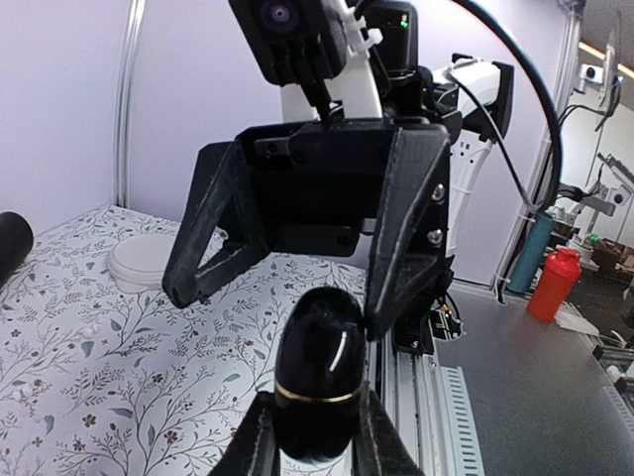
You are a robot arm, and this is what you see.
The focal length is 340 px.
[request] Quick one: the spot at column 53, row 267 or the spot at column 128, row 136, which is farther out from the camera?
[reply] The spot at column 128, row 136
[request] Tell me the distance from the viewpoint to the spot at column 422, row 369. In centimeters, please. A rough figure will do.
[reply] Approximately 46 centimetres
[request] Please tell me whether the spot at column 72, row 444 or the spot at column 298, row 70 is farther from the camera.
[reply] The spot at column 72, row 444
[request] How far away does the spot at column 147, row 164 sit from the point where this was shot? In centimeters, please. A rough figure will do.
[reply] Approximately 81 centimetres
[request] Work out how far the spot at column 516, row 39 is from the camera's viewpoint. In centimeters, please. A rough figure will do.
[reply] Approximately 55 centimetres
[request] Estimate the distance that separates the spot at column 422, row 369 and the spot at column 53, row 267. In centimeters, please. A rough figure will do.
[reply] Approximately 66 centimetres
